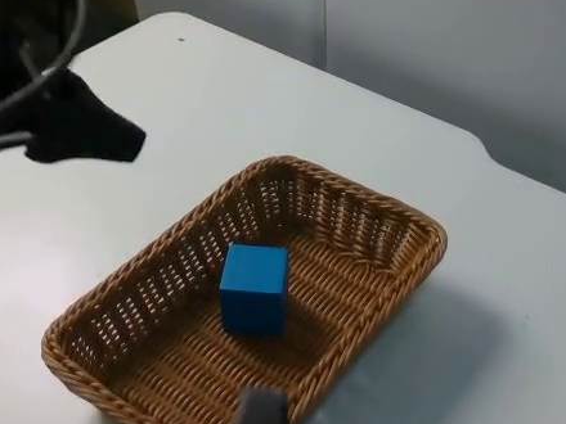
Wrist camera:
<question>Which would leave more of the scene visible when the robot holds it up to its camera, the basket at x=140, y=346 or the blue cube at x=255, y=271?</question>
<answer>the blue cube</answer>
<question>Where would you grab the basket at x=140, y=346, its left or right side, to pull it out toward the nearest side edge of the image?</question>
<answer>left</answer>
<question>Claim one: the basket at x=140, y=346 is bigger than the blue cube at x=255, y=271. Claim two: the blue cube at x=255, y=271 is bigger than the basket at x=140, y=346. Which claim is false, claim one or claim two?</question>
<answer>claim two</answer>
